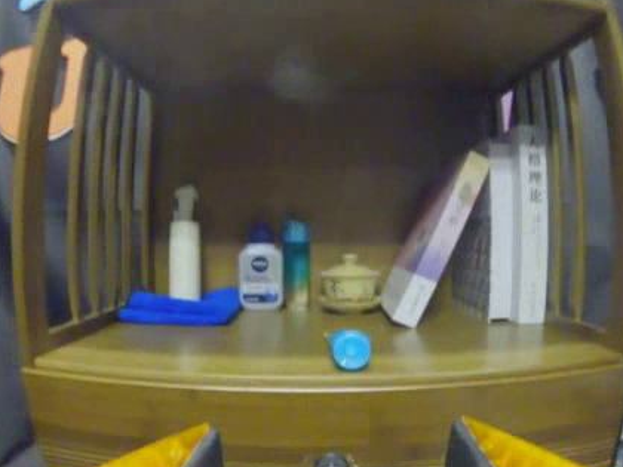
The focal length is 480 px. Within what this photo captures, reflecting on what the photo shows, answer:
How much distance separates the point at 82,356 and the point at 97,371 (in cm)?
4.5

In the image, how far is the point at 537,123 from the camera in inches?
20.77

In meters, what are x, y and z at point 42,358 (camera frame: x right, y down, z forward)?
(-0.243, 0.126, 0.365)

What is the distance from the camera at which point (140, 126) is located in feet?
2.160

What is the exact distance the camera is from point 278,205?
2.302ft

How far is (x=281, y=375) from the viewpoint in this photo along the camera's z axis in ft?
1.209

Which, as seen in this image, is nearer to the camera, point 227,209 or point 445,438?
point 445,438

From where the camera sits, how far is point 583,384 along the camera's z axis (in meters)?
0.340

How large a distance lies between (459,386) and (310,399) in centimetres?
11.6

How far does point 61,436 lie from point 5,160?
927 millimetres

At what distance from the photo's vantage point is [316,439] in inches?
13.48

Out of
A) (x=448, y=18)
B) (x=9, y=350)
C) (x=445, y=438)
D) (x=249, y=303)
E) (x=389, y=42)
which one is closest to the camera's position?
(x=445, y=438)

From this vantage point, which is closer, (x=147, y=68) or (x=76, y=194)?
(x=76, y=194)

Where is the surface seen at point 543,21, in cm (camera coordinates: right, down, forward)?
(23.7, -25.5, 40.6)

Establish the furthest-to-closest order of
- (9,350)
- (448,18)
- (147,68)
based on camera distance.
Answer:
(9,350) > (147,68) > (448,18)

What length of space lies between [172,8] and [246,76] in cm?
22.4

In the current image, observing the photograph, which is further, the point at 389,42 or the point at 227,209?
the point at 227,209

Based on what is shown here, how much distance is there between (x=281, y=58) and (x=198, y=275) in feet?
1.159

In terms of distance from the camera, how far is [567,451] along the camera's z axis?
33.7cm

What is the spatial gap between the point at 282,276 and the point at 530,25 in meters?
0.484

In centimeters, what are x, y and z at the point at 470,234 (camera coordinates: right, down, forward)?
(21.0, 0.2, 60.8)

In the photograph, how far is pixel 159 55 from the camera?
0.530 metres

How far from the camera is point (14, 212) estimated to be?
35.0 cm
